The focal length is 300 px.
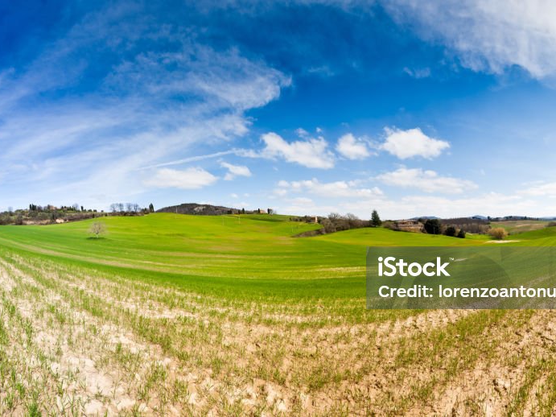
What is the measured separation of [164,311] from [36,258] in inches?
1207

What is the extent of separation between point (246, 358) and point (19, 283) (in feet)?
65.8

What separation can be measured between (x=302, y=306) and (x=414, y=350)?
7.98 meters

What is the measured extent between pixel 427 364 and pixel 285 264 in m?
32.6

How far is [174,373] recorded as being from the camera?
9457mm

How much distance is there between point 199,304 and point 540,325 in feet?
56.3

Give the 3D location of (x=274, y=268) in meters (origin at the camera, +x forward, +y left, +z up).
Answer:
(38.22, 0.31, -7.78)

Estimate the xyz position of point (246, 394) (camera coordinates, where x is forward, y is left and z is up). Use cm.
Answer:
(861, 88, -537)

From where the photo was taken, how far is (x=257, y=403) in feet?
27.0

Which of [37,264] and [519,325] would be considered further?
[37,264]

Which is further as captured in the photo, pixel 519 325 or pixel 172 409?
pixel 519 325

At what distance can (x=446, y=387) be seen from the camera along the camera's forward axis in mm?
8760

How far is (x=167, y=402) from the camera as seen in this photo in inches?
315

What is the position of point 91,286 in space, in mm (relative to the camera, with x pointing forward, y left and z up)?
(22255, 13630, -5814)

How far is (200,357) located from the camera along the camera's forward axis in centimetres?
1079

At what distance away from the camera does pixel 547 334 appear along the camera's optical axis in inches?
458

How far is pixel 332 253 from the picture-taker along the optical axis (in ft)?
182

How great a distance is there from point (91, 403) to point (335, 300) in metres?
14.8

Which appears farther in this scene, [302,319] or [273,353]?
[302,319]

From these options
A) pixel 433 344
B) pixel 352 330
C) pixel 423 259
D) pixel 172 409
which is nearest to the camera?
pixel 172 409

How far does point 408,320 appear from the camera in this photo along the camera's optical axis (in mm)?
14820

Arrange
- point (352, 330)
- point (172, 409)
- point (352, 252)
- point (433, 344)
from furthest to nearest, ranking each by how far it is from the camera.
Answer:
point (352, 252) > point (352, 330) > point (433, 344) > point (172, 409)

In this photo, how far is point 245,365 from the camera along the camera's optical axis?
10.3 metres
